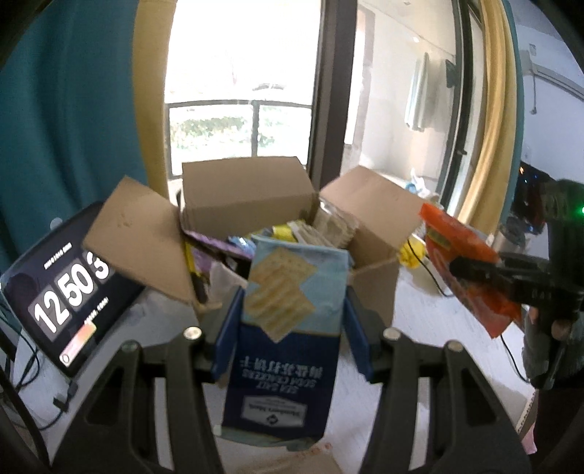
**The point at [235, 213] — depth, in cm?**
Around 39.9 cm.

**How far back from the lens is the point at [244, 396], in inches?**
Looks like 3.3 in.

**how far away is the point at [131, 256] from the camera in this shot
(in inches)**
The camera is 6.3 in from the point at [131, 256].

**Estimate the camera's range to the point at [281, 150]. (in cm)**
Maybe 197.8 cm.

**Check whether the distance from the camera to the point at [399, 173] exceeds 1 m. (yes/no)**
Yes

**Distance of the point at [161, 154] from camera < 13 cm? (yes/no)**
No

